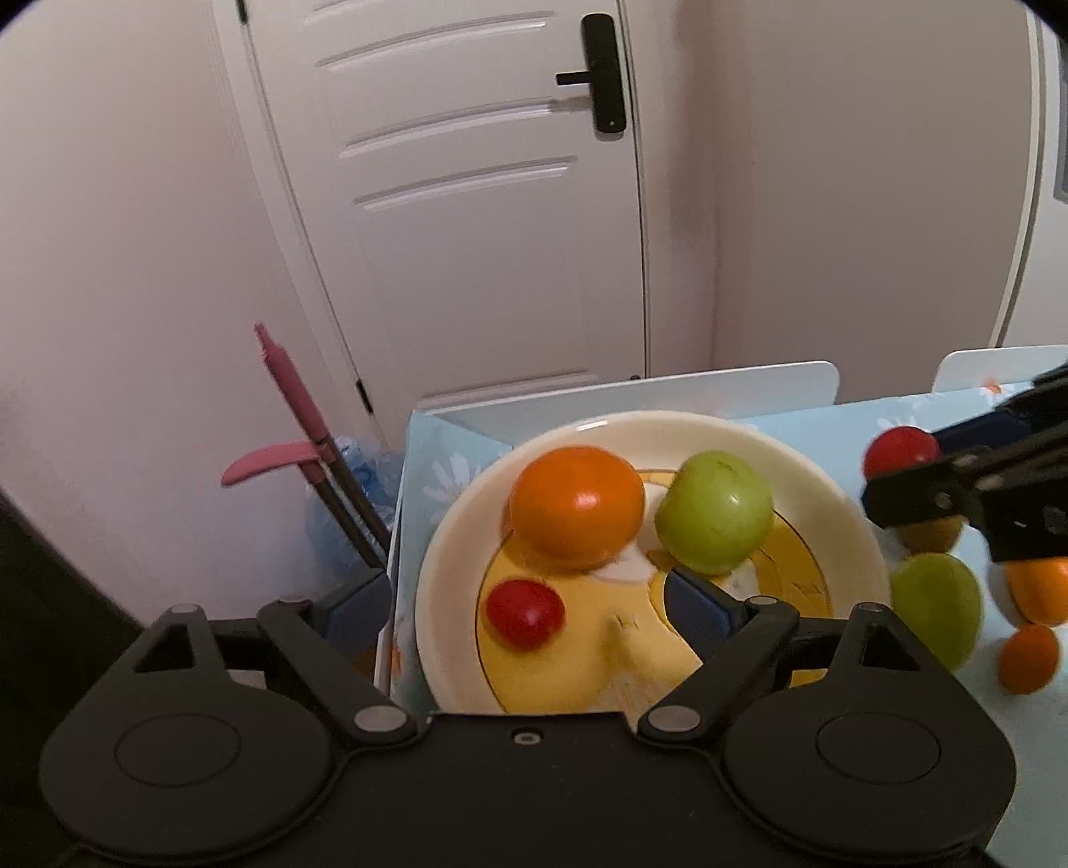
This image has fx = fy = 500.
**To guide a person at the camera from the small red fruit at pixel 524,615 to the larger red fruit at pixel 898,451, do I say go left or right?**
right

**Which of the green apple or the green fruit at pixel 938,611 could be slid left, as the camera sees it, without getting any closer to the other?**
the green apple

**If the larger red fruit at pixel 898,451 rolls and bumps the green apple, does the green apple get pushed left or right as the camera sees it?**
left

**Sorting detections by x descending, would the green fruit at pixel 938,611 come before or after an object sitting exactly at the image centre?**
before

